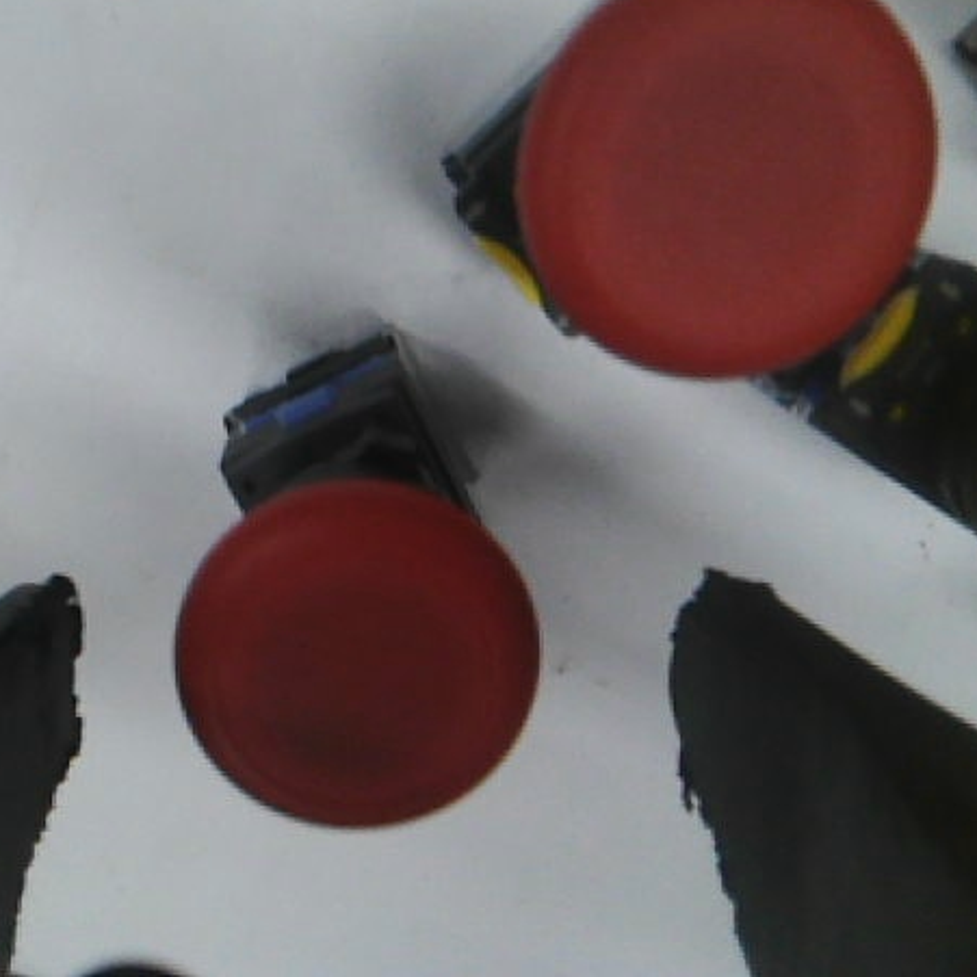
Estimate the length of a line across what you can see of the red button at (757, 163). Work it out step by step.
True size ≈ 3.8 cm
Opposite edges: (520, 163), (934, 163)
Size in pixels = 934 - 520 = 414 px
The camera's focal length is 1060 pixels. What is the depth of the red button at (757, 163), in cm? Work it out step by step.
Depth = focal length × true size / size in pixels = 1060 × 3.8 / 414 = 9.7 cm
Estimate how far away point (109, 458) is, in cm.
18.5
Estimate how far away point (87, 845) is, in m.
0.205
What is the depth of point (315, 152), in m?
0.172
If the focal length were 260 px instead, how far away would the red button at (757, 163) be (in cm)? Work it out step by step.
Depth = focal length × true size / size in pixels = 260 × 3.8 / 414 = 2.4 cm
